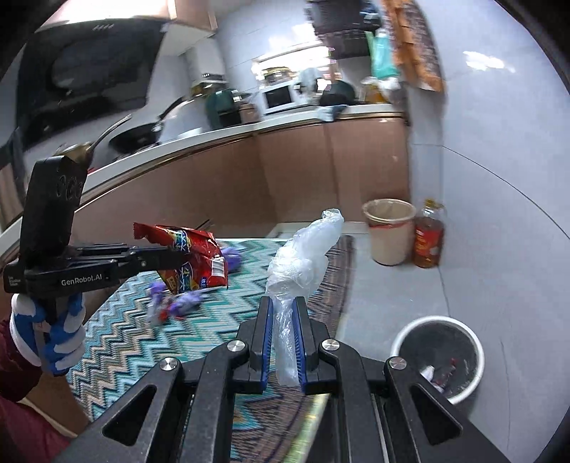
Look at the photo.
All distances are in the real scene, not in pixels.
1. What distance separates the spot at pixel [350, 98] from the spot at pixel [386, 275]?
~99.0 centimetres
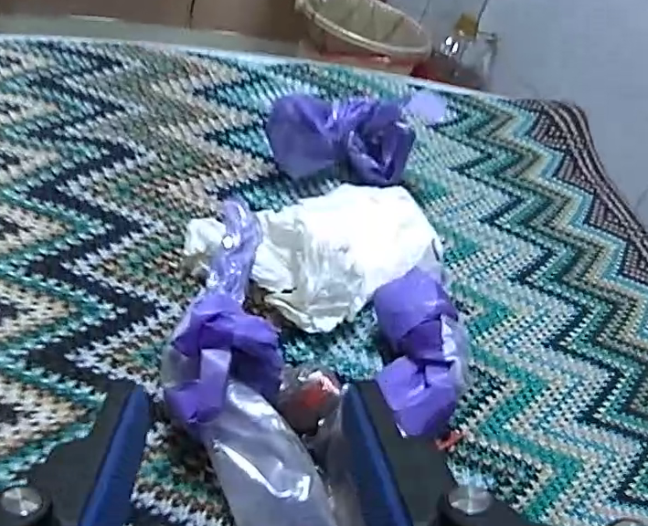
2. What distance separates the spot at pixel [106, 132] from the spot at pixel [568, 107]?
~37.7 centimetres
